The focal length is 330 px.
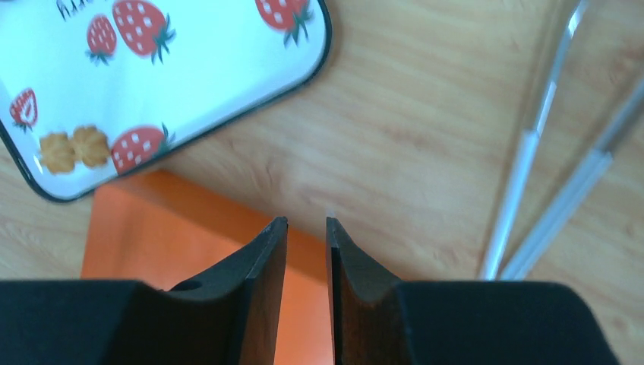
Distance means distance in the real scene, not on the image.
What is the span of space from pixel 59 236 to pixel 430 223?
0.41 m

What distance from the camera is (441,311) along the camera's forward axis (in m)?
0.03

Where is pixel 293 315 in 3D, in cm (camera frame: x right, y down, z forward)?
(-2.0, 10.4, 25.1)

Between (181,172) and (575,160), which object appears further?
(181,172)

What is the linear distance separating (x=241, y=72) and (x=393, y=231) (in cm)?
19.2

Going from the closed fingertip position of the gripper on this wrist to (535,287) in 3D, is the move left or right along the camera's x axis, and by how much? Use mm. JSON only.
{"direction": "right", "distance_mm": 28}

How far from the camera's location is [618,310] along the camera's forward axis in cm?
26.6

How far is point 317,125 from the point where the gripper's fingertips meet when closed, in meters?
0.15

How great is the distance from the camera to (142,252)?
269mm

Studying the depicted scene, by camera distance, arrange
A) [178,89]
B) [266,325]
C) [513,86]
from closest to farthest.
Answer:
[266,325] → [513,86] → [178,89]

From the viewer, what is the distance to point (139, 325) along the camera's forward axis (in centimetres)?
3.5

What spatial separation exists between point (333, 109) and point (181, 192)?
6.06 inches

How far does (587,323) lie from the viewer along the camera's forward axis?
32mm

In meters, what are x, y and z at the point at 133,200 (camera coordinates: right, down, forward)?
(-0.148, 0.016, 0.260)

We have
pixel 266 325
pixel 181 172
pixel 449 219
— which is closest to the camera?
pixel 266 325

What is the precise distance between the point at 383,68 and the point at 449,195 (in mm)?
118

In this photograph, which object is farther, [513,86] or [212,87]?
[212,87]

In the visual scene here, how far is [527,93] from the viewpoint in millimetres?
244

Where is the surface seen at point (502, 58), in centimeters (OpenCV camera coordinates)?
(13.7, -9.1, 24.3)

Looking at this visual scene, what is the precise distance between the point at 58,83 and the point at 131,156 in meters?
0.10

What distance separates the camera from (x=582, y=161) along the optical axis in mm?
247

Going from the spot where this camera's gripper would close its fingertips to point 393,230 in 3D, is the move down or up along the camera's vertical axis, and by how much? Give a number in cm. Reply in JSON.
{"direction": "down", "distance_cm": 2.4}

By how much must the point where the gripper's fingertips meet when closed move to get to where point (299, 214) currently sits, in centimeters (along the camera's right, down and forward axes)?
(-1.2, 1.2, 15.6)

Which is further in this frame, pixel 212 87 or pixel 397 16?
pixel 212 87

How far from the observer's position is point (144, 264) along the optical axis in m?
0.27

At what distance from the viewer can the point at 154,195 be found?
271 mm

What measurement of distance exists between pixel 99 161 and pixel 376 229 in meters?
0.29
